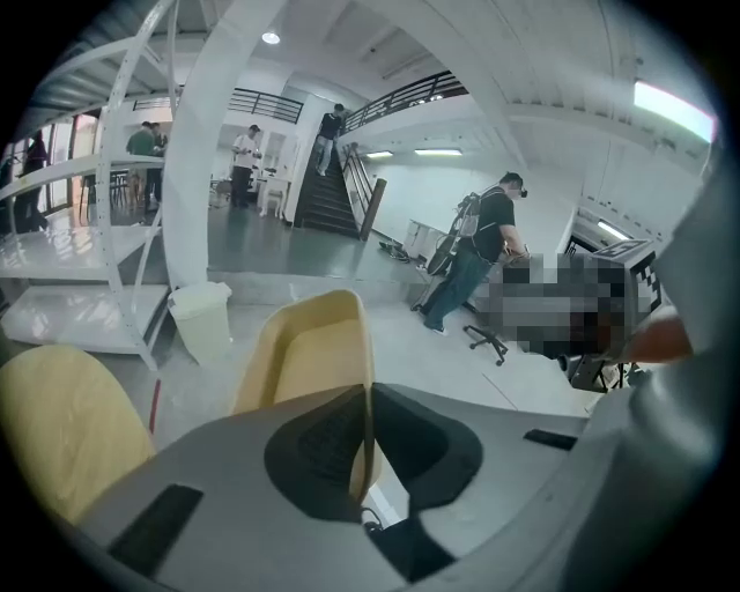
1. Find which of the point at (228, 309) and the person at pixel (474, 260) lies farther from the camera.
the person at pixel (474, 260)
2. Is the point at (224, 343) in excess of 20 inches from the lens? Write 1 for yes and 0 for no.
1
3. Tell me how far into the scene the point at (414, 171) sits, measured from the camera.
395.7 centimeters
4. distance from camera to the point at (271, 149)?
429.0 centimeters
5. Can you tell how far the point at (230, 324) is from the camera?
105.3 centimeters
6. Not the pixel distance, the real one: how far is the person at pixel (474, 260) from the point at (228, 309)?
215.3 centimeters
